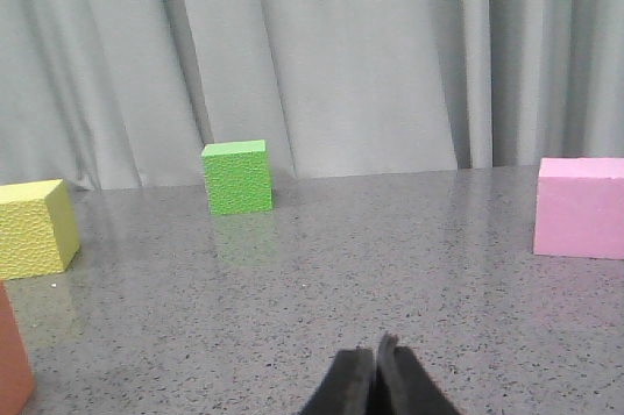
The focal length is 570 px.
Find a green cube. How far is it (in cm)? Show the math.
Position in the image: (236, 165)
Edges: (233, 141), (240, 213)
Size in pixels = √((240 − 233)² + (213 − 141)²) = 72 px
Real size ≈ 7.4 cm
Depth = focal length × real size ÷ size in pixels = 570 × 7.4 ÷ 72 = 58.6 cm
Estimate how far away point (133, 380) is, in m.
0.296
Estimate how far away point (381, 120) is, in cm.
67.3
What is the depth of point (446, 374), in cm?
28.4
